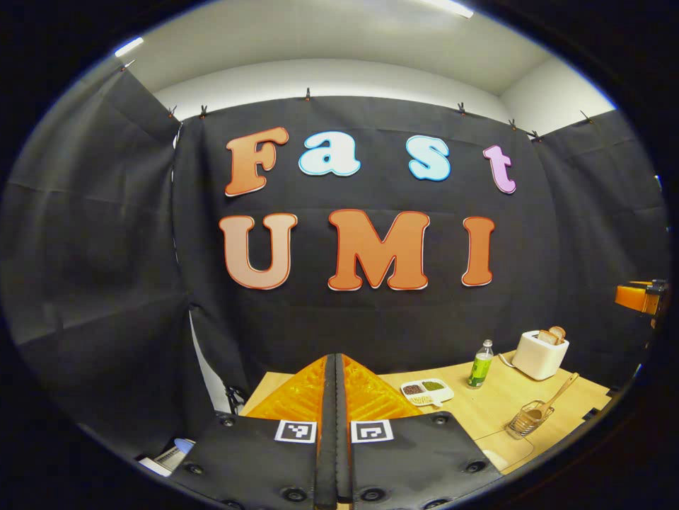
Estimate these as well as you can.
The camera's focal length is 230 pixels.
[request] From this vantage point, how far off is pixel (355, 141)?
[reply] About 80.0cm from the camera.
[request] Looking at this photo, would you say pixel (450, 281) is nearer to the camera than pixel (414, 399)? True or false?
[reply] false
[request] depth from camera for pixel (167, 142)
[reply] Estimated at 70.2cm.
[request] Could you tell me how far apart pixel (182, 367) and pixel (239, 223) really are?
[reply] My estimate is 74.6cm.
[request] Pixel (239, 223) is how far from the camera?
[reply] Somewhere near 80.3cm.
